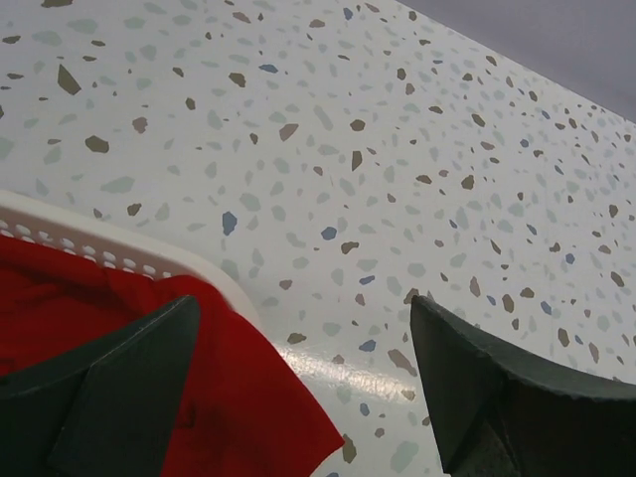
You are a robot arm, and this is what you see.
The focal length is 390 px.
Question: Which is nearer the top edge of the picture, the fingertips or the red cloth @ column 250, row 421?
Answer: the fingertips

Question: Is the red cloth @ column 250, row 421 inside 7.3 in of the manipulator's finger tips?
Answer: yes

